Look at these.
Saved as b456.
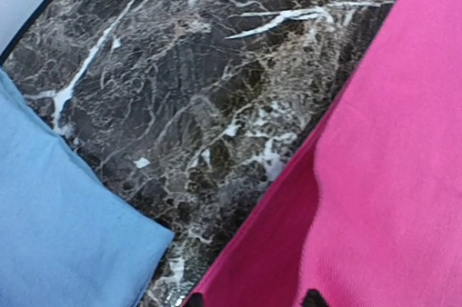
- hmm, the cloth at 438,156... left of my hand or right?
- Right.
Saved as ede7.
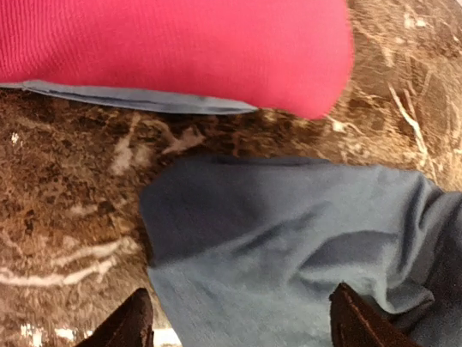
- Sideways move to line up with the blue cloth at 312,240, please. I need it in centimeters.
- Right: 4.0 centimeters.
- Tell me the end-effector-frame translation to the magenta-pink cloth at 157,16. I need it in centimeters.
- Left: 2.2 centimeters; up: 8.9 centimeters; forward: 1.3 centimeters.
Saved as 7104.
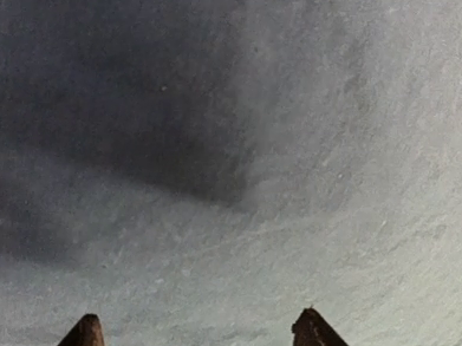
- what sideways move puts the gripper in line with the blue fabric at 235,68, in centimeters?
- Right: 0.9 centimeters.
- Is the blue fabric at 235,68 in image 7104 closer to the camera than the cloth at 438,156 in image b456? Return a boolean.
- True
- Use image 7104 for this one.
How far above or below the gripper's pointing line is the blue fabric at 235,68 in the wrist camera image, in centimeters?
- Up: 5.7 centimeters.
